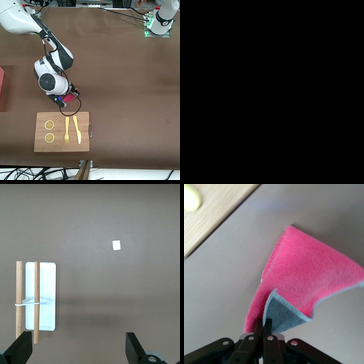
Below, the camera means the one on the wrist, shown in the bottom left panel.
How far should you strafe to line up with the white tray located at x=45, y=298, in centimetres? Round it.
Left: 14 cm
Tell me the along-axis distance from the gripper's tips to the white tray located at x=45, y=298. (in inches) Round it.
15 in
